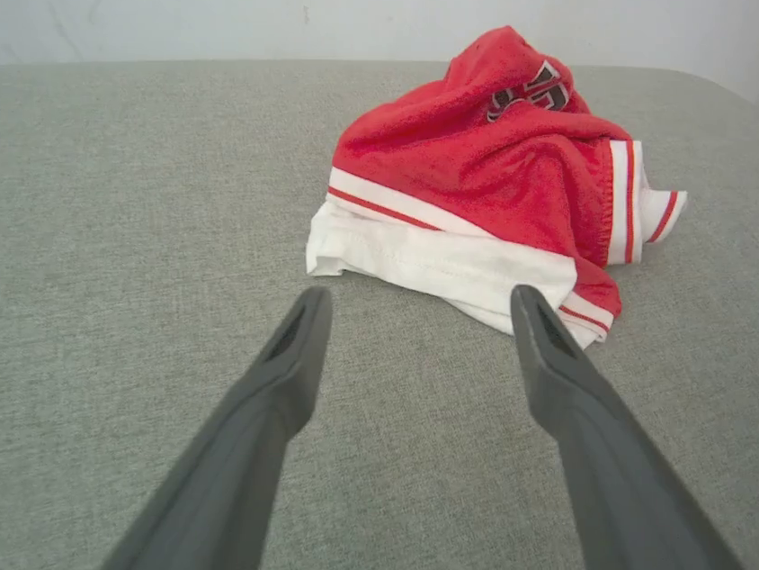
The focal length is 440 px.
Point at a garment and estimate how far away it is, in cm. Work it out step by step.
Location: (494, 197)
Edge pixels: (345, 131), (671, 228)
Apparent size = sqrt((671 - 345)^2 + (228 - 131)^2) = 340 px
Real size: about 18.2 cm
Distance = focal length * real size / apparent size = 440 * 18.2 / 340 = 23.6 cm
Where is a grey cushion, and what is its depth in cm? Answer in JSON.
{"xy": [93, 197], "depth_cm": 23.3}
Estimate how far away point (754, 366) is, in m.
0.25
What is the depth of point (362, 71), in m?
0.40
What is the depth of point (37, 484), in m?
0.15
